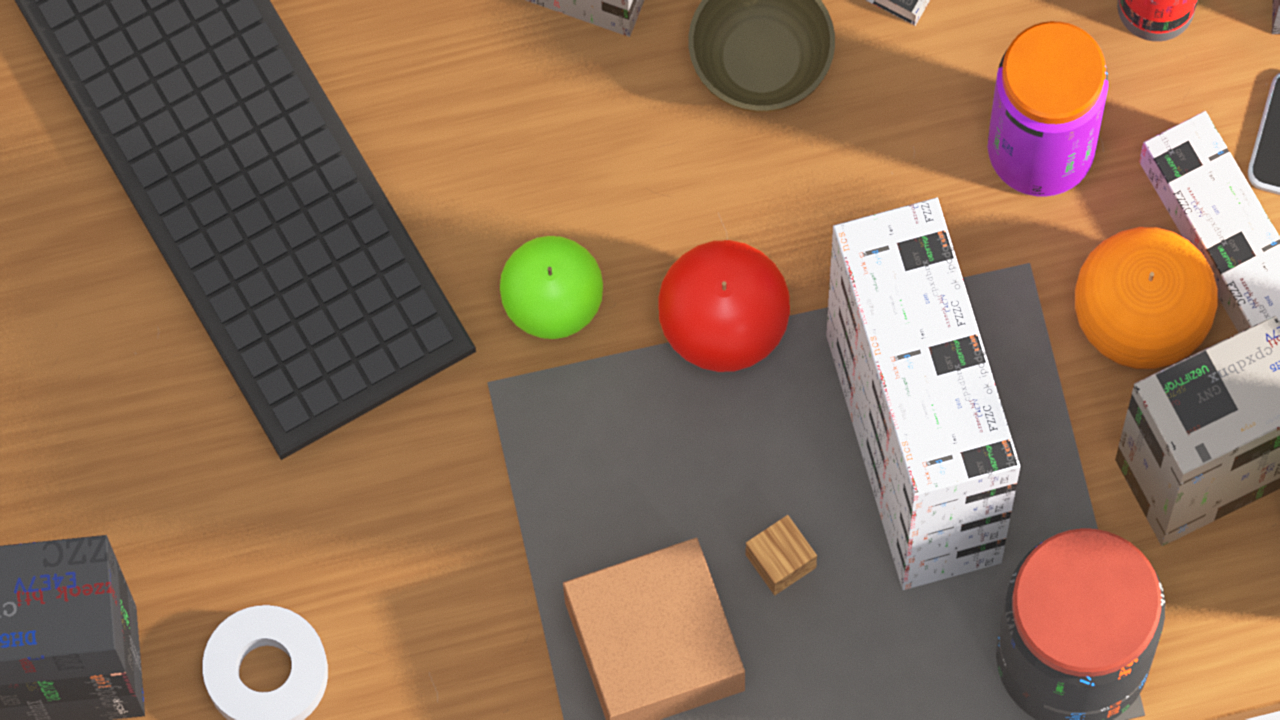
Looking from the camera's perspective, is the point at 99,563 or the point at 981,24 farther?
the point at 981,24

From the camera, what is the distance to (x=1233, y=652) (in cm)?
330.9

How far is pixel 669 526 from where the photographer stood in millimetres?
3331

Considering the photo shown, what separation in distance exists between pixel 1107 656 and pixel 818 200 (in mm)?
371

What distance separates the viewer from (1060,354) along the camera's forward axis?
3359mm

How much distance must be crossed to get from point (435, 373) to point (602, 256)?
0.121 metres

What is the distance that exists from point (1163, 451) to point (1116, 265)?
15.0 centimetres

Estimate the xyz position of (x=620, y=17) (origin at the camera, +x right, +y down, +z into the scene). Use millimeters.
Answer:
(-11, -201, 3388)

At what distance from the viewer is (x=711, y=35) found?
11.170 feet

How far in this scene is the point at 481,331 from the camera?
336.8 centimetres

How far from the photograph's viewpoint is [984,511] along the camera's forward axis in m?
3.190

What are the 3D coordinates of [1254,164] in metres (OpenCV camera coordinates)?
(0.359, -0.114, 3.381)

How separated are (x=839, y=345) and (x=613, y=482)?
0.514 ft

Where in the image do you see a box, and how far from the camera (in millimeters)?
(655, 635), 3262 millimeters

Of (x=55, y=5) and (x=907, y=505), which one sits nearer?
(x=907, y=505)

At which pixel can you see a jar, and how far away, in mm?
(1080,627), 3169 mm

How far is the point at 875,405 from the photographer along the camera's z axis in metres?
3.189

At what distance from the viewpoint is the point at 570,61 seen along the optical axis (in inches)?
134.36
